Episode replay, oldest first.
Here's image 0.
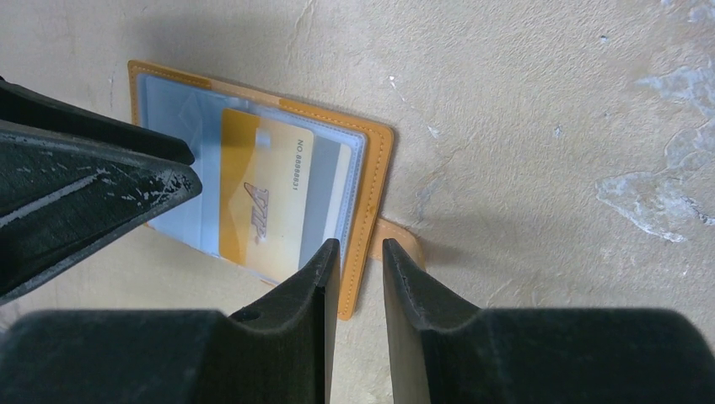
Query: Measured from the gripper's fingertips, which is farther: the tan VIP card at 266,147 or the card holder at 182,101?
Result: The card holder
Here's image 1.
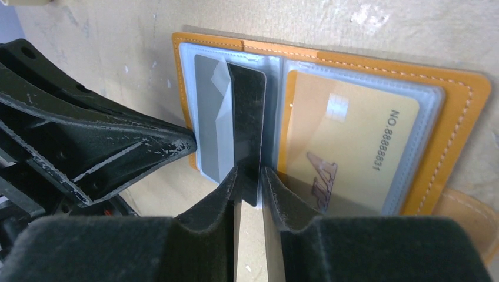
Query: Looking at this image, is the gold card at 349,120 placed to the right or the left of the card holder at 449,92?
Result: Left
